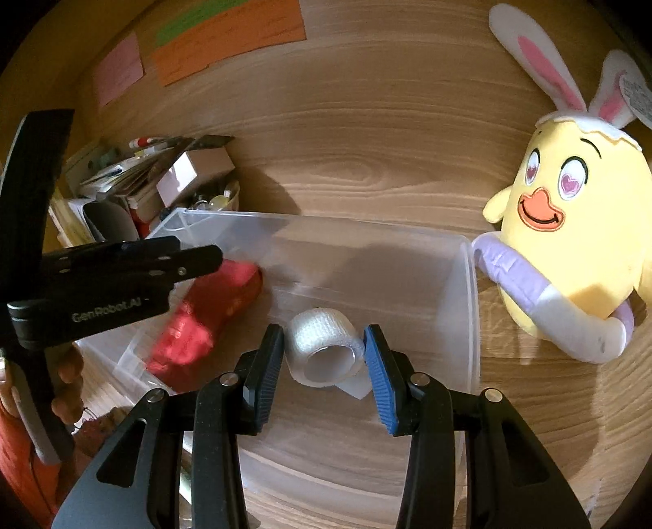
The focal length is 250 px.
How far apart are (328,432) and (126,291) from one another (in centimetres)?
14.2

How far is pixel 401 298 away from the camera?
198mm

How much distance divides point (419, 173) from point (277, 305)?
193 millimetres

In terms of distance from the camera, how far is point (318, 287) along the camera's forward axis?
0.224 meters

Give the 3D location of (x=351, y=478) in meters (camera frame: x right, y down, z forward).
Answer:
(0.018, 0.129, 0.115)

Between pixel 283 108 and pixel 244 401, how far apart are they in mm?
263

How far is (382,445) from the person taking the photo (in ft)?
0.419

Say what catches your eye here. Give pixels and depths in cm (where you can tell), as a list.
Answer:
- bin [380,278]: 19.1 cm
- white tape roll [322,350]
- red packet [204,322]: 18.3 cm

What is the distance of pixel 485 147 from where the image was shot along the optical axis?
0.185 meters

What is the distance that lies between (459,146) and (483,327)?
169 mm

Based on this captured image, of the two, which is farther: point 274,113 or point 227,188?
point 227,188

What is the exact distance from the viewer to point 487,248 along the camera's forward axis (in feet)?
0.486

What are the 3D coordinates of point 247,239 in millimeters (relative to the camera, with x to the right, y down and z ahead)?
(-64, -26, 209)

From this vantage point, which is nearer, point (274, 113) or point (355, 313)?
point (355, 313)

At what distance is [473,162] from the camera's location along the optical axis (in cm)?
20.2

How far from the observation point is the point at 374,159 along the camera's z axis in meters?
0.238

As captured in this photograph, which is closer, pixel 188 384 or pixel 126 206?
pixel 188 384

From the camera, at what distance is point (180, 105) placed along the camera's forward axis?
9.35 inches
